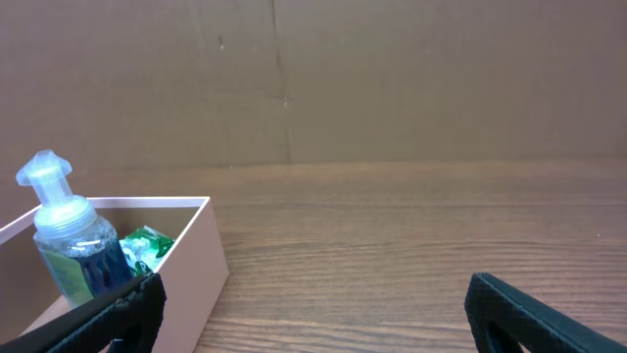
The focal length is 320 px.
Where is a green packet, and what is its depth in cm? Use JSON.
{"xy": [147, 245], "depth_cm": 27.7}
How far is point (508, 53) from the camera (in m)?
0.510
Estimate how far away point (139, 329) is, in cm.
8.4
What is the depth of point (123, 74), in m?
0.585
